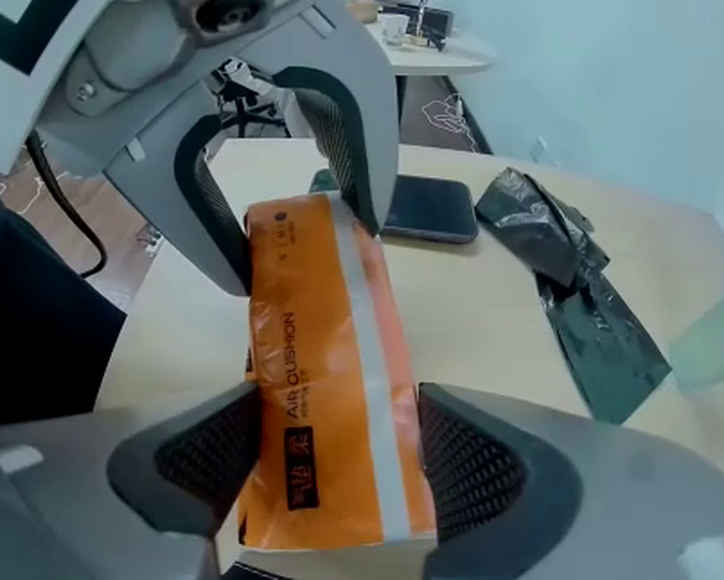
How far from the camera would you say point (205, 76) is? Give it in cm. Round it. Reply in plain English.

Point (205, 76) appears at a camera distance of 8 centimetres.

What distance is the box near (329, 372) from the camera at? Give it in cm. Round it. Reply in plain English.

Looking through the camera, the box near (329, 372) is about 10 centimetres away.

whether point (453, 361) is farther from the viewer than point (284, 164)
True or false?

False.

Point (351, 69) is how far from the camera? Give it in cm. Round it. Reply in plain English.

The depth of point (351, 69) is 9 centimetres.

